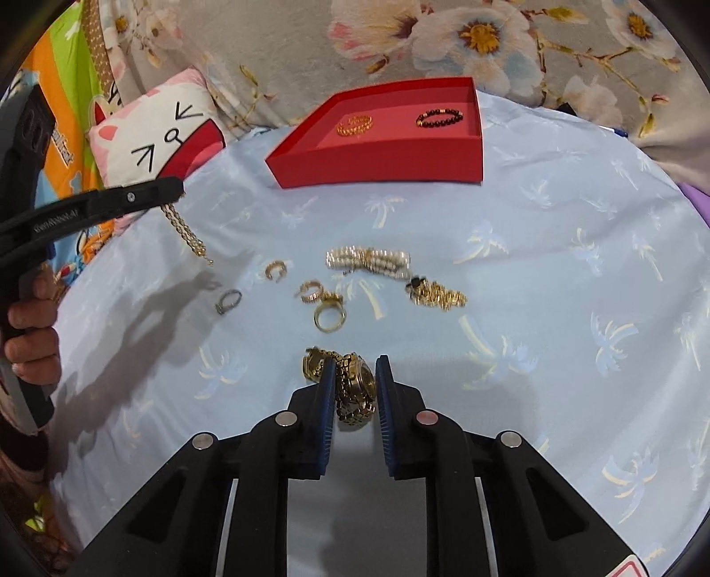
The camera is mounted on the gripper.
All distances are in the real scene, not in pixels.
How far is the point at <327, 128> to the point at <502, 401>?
44.1 cm
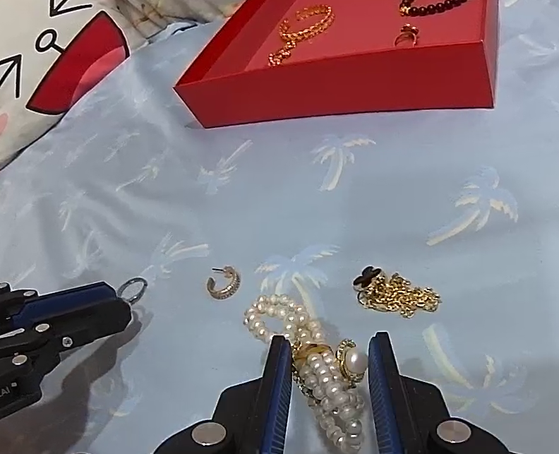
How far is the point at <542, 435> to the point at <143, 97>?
49.9 cm
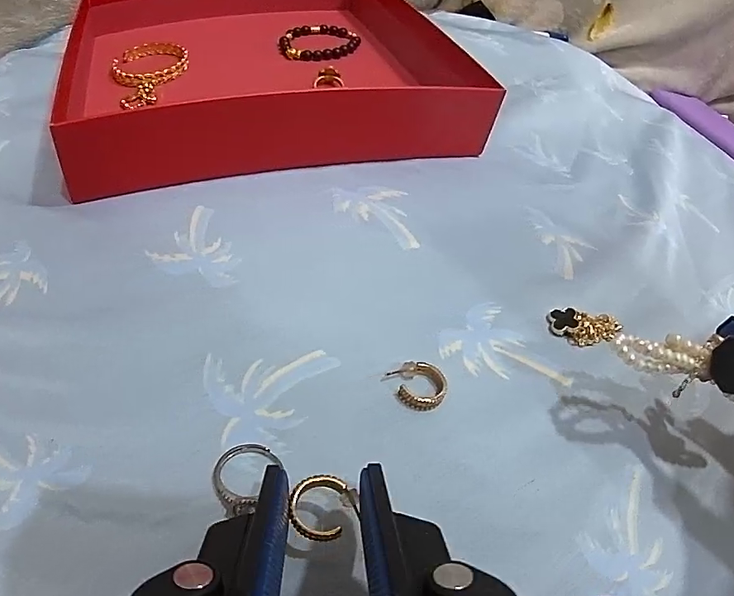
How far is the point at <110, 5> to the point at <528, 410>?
42.6 cm
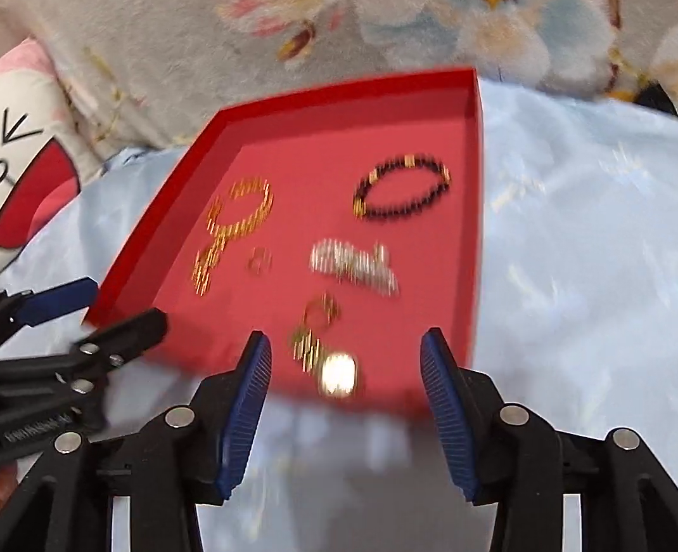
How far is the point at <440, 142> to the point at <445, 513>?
25.0 cm
